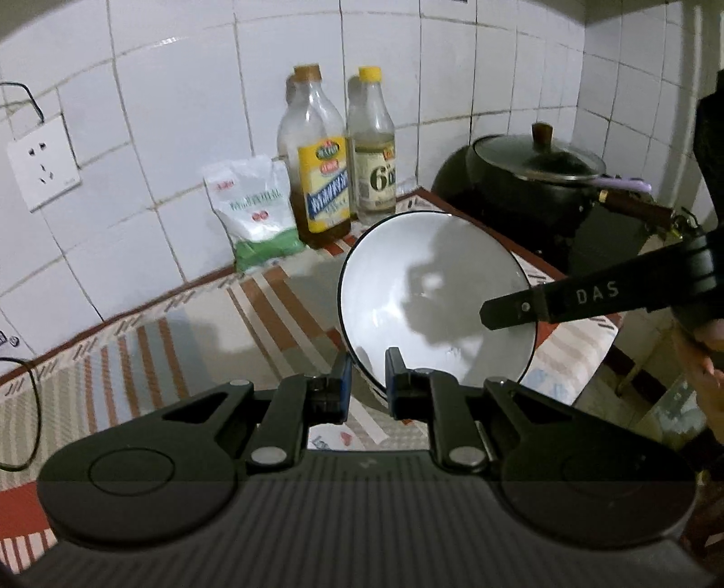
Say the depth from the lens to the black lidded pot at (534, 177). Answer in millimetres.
462 millimetres.
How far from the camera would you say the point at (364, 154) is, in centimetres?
46.8 centimetres.
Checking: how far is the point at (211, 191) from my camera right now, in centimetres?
41.0 centimetres.
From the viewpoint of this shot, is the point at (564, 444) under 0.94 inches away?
No.
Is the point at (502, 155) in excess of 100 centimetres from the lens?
No.
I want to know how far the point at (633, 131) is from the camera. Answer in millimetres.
742 millimetres.
